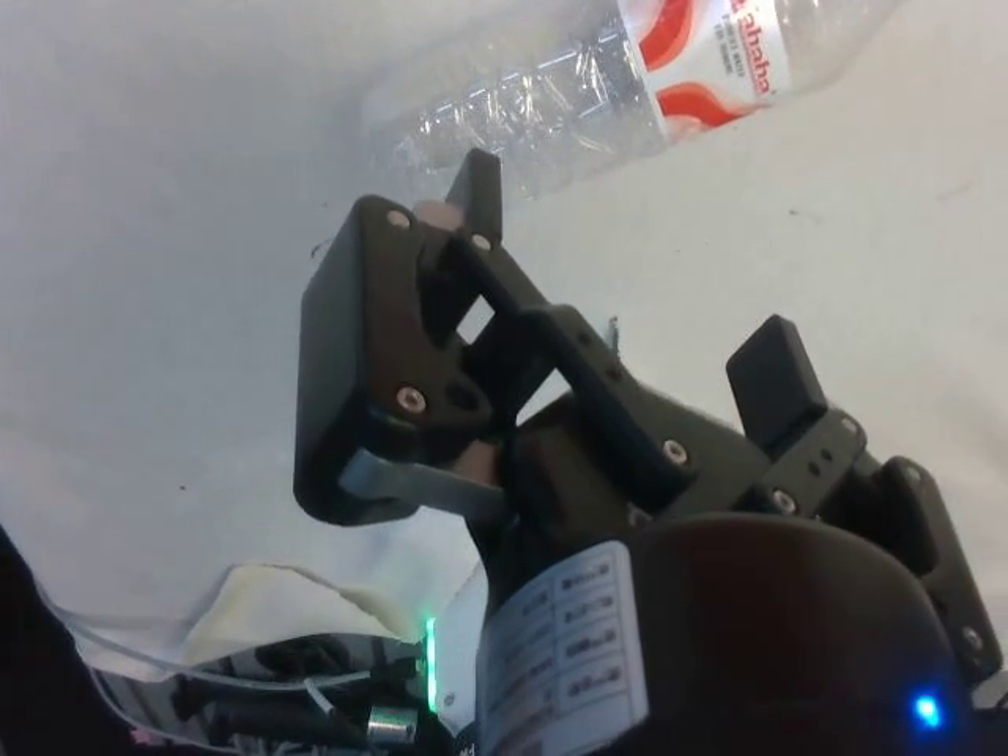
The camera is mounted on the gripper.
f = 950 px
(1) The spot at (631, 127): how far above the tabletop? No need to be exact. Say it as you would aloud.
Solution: Six centimetres.
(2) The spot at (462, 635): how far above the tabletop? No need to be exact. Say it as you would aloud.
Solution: Six centimetres.
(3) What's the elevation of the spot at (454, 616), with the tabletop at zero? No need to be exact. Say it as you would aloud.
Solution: Five centimetres.
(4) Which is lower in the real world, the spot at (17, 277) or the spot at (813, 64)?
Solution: The spot at (17, 277).
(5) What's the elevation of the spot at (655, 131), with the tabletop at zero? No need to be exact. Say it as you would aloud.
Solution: Six centimetres.
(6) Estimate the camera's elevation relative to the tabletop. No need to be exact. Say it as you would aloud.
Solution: Thirty-seven centimetres.
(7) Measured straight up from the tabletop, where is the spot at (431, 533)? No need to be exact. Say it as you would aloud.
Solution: Two centimetres.
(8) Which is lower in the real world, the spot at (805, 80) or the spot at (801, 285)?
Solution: The spot at (801, 285).
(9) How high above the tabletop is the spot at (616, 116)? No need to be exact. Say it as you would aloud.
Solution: Six centimetres.
